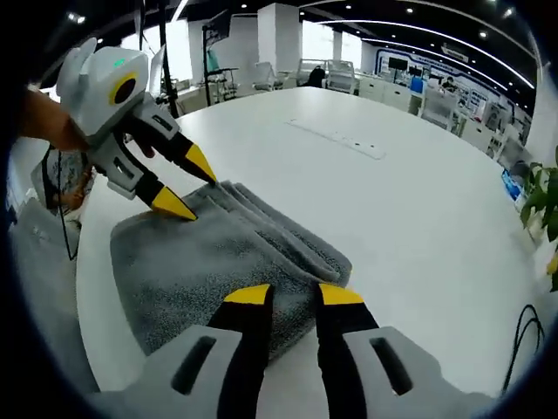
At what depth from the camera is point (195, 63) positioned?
3.053 m

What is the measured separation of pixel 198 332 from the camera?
53 mm

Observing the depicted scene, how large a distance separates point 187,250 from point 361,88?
288.6cm

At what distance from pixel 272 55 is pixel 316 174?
4486 millimetres

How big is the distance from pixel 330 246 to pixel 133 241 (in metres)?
0.196

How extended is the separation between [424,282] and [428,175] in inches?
9.10

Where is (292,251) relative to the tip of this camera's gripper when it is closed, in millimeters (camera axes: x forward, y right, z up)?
(15, -8, 17)

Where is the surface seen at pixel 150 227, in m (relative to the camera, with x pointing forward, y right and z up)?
(0.153, -0.146, -0.025)

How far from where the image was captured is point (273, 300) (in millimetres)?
106

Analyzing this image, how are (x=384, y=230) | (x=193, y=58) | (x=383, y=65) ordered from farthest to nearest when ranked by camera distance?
(x=383, y=65) > (x=193, y=58) > (x=384, y=230)

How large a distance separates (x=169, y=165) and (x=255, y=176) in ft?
0.676

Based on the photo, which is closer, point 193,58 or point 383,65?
point 193,58

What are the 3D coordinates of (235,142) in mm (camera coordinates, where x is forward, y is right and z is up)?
(367, -113, 130)

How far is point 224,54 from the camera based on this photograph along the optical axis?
326.8cm

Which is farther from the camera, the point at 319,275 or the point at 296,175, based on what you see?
the point at 296,175

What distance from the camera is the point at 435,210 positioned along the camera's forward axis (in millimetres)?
208

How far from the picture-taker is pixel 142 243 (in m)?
0.139

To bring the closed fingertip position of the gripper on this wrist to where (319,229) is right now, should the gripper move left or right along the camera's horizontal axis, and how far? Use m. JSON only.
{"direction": "right", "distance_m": 0.022}

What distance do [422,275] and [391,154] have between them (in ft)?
0.867

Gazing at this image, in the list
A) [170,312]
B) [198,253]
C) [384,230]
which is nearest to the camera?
[170,312]

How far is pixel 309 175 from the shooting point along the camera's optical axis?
0.888ft

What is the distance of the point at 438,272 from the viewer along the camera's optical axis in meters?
0.141

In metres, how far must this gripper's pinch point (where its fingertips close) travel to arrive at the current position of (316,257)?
0.021

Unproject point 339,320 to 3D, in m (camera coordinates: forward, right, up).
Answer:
(0.070, 0.023, -0.054)

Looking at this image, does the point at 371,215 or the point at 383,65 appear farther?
the point at 383,65

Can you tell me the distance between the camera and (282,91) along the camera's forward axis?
876 millimetres

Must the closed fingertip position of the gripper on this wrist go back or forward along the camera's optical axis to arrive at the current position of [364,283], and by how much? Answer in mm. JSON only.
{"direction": "forward", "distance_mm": 20}
